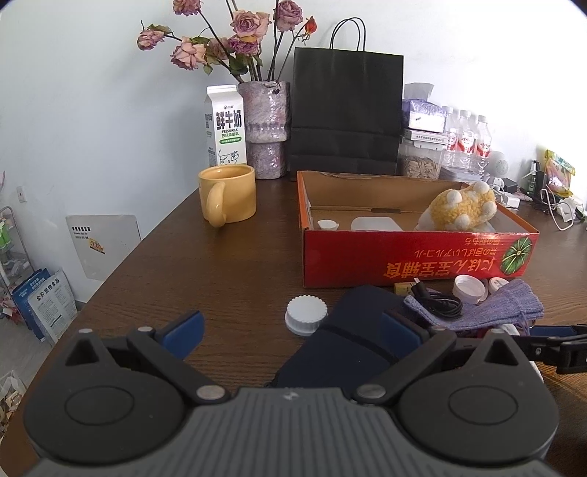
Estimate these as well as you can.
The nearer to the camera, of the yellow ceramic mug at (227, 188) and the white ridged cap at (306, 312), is the white ridged cap.
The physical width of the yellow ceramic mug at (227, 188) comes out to 9.1 centimetres.
